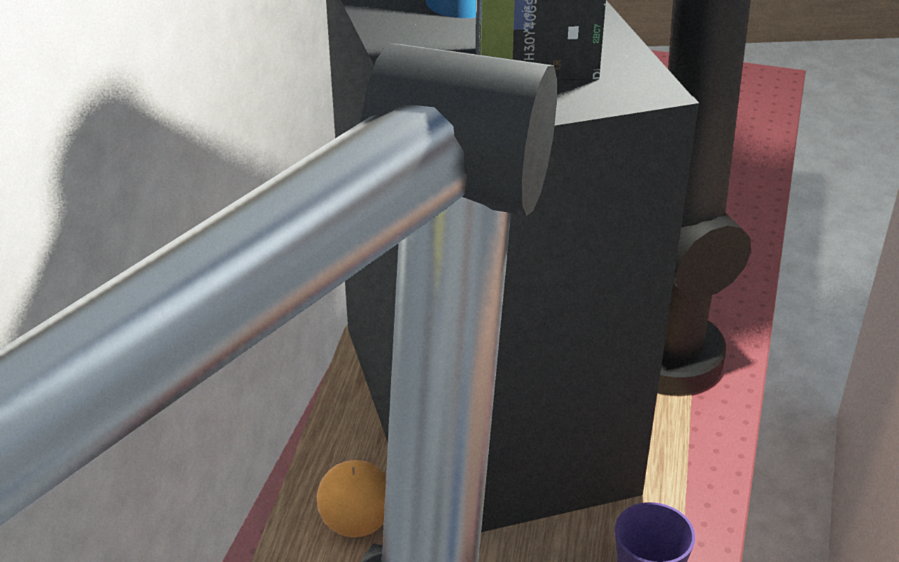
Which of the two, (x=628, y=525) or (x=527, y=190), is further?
(x=628, y=525)

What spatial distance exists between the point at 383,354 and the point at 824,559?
1261 millimetres

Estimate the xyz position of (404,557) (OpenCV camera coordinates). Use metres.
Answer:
(-0.036, 0.226, 1.010)

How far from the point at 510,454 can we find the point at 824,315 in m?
1.738

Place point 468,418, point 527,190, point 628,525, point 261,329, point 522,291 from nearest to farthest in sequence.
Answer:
point 261,329, point 527,190, point 468,418, point 522,291, point 628,525

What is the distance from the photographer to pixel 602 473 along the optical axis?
1301 millimetres

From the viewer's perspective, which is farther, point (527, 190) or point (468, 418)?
point (468, 418)

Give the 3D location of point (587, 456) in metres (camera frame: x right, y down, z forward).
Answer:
(0.143, 0.181, 1.277)

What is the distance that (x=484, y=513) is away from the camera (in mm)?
1286

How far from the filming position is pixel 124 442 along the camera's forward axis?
1.700 m

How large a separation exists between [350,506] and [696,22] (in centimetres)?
58.9

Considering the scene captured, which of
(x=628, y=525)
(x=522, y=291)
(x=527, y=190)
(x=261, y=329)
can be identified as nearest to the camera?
(x=261, y=329)

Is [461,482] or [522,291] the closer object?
[461,482]

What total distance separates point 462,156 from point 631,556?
503 mm

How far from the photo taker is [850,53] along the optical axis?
376.6 centimetres

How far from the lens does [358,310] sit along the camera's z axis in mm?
1444

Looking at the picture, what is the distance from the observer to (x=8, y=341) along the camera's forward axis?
1.379m

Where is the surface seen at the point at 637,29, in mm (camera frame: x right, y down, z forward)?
(573, -765, 3765)

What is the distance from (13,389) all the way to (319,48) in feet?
5.138

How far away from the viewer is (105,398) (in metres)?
0.689

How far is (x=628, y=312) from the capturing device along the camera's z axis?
116.8 centimetres

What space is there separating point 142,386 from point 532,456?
2.027 feet

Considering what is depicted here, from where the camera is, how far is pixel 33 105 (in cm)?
134.6
